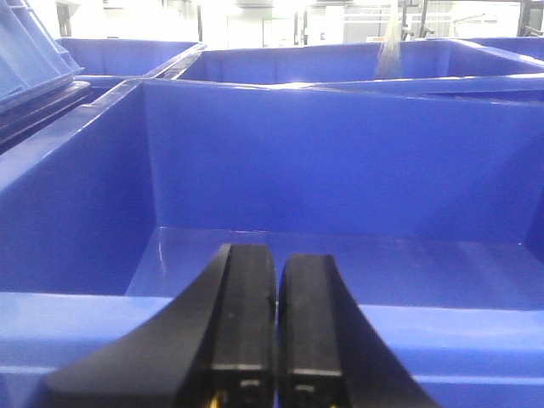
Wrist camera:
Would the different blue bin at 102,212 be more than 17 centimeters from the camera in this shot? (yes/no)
yes

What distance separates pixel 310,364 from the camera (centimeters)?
7.3

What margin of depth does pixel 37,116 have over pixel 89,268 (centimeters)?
19.0

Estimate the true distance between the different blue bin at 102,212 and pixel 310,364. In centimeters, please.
28.6

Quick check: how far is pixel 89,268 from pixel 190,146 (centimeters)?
20.0

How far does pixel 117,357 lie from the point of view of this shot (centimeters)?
6.7

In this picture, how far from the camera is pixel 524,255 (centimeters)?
48.0

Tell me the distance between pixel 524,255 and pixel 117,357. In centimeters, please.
52.6

